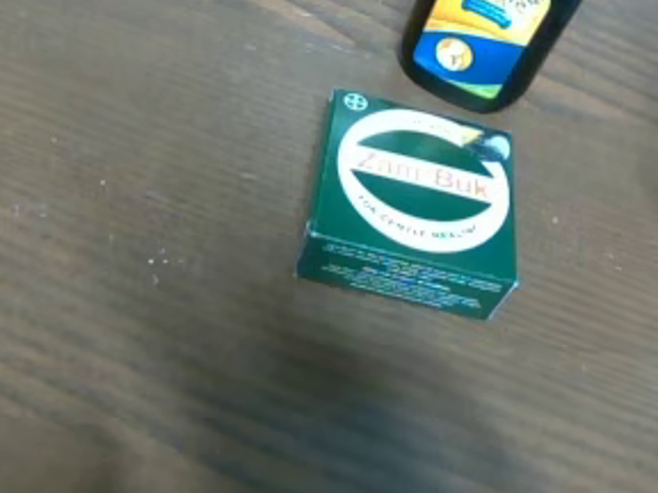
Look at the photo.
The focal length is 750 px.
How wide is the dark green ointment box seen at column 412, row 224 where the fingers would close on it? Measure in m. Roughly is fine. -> 0.06 m.
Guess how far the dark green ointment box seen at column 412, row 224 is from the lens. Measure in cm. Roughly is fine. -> 22 cm.
